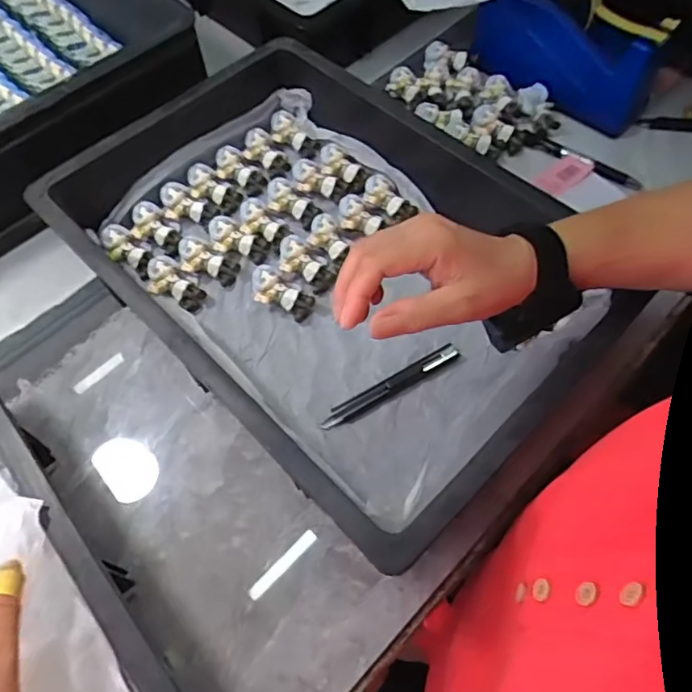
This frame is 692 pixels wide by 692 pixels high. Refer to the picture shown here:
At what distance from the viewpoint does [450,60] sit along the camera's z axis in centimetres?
59.8

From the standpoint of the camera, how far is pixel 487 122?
56.7 centimetres

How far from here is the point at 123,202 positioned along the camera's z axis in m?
0.556

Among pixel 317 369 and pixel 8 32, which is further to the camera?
pixel 8 32

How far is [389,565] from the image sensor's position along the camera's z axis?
346 millimetres

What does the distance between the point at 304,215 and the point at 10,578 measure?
15.21 inches

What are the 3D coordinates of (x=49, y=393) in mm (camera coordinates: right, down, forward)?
(-263, 43, 508)

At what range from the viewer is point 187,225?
1.885ft

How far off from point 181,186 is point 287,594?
0.391 metres

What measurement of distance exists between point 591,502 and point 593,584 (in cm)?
3.7

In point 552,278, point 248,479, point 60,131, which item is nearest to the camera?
point 552,278

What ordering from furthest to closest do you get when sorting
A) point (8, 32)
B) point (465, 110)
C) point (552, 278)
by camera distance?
point (8, 32), point (465, 110), point (552, 278)

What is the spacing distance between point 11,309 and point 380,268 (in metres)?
0.411

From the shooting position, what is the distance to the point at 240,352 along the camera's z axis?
509 mm

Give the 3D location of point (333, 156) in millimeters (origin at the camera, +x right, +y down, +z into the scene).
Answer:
(-12, -190, 571)

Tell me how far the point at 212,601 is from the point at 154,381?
0.641 feet

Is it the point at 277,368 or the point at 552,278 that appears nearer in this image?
the point at 552,278

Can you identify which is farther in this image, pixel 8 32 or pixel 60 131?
pixel 8 32

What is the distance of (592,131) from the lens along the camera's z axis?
56.9 centimetres

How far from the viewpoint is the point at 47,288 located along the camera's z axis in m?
0.560

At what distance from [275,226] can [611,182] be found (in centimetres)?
32.5

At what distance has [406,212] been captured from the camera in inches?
21.24

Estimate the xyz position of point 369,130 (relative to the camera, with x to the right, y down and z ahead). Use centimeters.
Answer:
(2.3, -20.7, 54.9)
